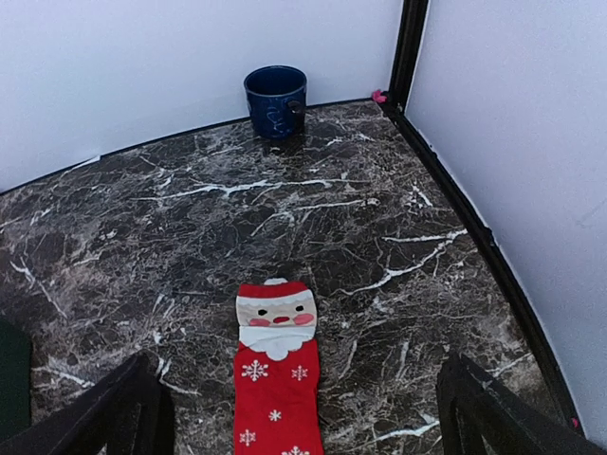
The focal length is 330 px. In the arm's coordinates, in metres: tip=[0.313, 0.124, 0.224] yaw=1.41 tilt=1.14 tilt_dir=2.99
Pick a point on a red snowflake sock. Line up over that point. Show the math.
Red snowflake sock: at (277, 372)
Spot straight below the gripper: (299, 432)
Error right in the picture ≈ -0.021 m
Error up in the picture ≈ 0.058 m
Picture right, in the arm's axes = (cos(yaw), sin(yaw)) = (cos(1.41), sin(1.41)) = (0.160, 0.987)
Picture up, in the arm's axes = (-sin(yaw), cos(yaw)) = (-0.987, 0.160)
Move = error right · picture right + error up · picture up = -0.021 · (0.160, 0.987) + 0.058 · (-0.987, 0.160) = (-0.061, -0.011) m
Goal = tip + move = (0.313, 0.124) + (-0.061, -0.011) = (0.252, 0.113) m
Distance to move = √((-0.061)² + (-0.011)²) = 0.062 m
Lined up before moving (within 0.02 m)? 0.062 ≥ 0.02, so no
